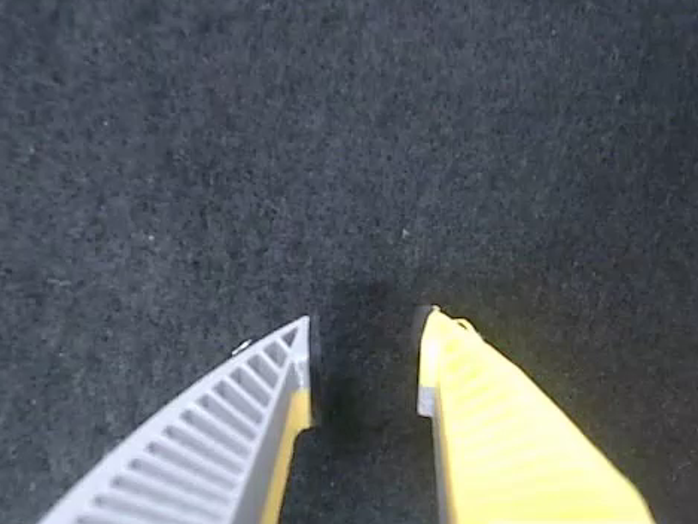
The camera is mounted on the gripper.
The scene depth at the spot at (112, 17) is 13.4 cm.
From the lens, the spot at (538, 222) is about 14.6 cm away.
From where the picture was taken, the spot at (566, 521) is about 8.2 cm away.
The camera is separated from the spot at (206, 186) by 13.8 cm.
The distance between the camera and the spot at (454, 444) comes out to 9.9 cm.
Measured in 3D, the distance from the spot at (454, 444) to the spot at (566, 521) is 2.1 cm.
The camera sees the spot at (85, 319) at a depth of 13.6 cm.
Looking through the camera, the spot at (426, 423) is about 14.5 cm away.
